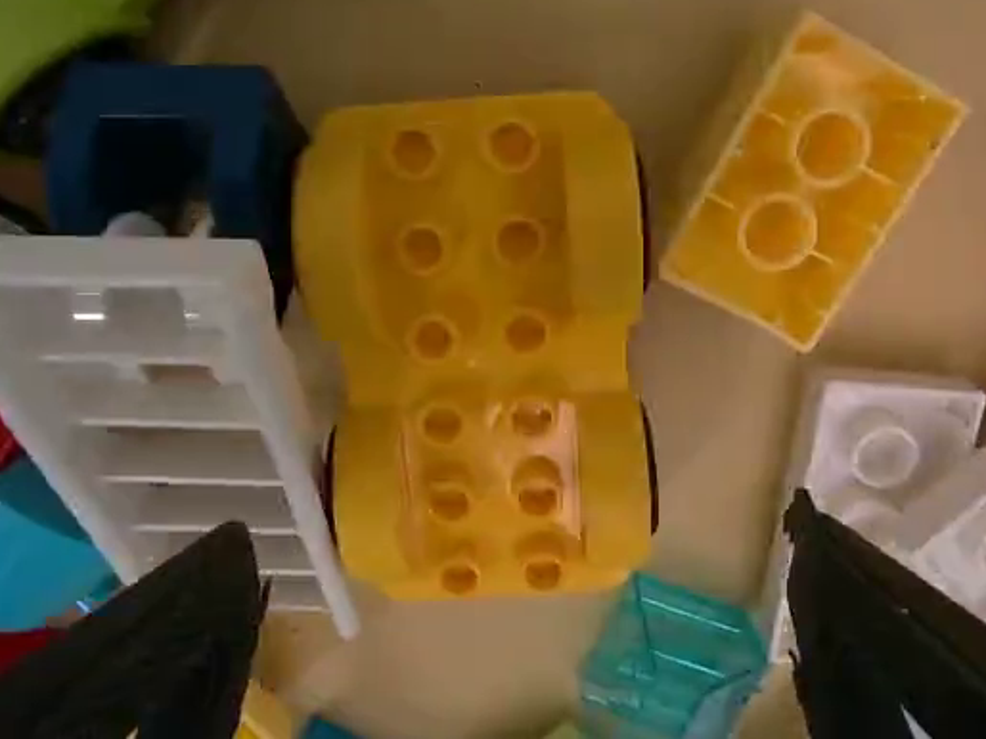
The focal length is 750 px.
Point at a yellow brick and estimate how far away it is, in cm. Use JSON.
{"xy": [812, 182], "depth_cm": 12.5}
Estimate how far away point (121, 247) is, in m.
0.103
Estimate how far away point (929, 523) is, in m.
0.142
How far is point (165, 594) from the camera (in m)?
0.072
